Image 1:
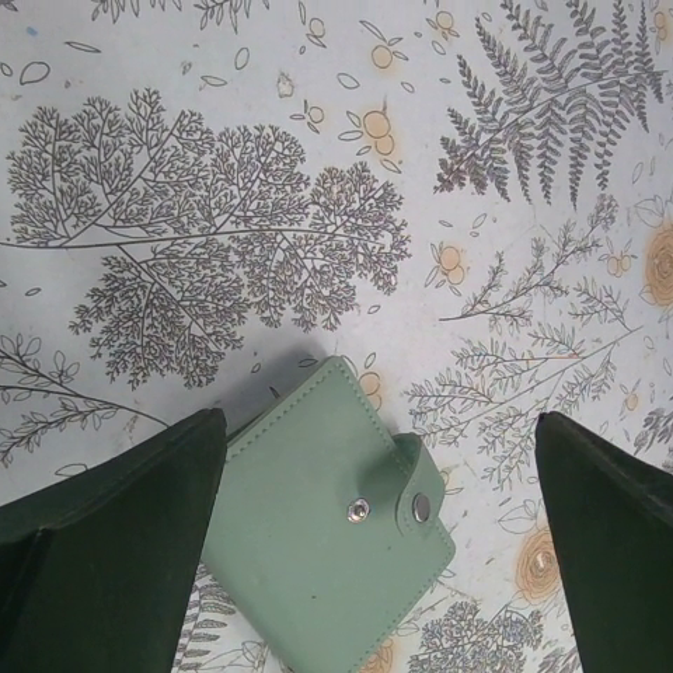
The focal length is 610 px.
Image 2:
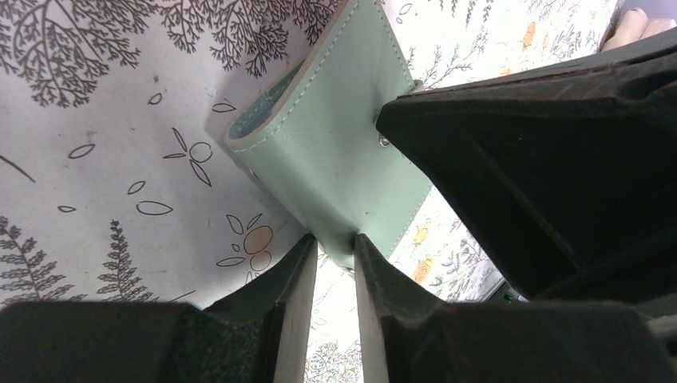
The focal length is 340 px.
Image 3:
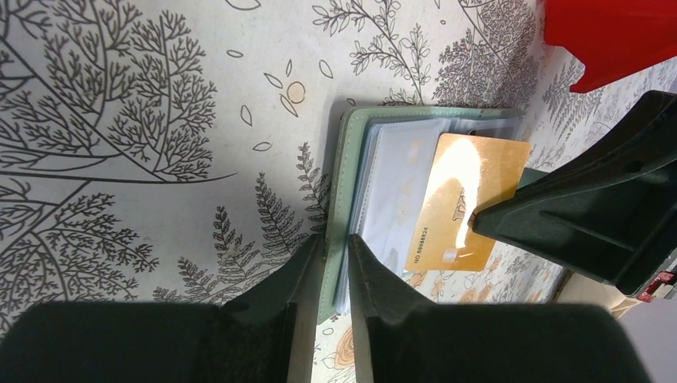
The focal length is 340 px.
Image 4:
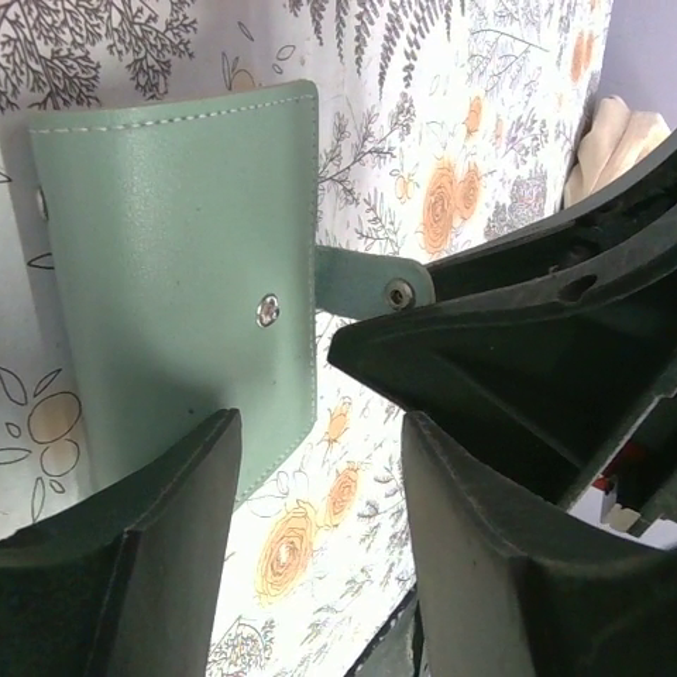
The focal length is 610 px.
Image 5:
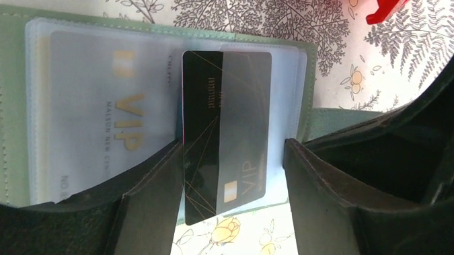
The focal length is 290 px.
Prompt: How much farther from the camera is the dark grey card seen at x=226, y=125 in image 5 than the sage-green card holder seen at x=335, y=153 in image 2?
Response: 1.2 in

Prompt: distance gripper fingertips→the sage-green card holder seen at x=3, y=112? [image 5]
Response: ~4.0 in

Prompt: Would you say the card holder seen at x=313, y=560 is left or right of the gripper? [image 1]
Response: left

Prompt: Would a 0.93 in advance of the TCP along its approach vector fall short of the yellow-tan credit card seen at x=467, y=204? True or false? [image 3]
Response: true

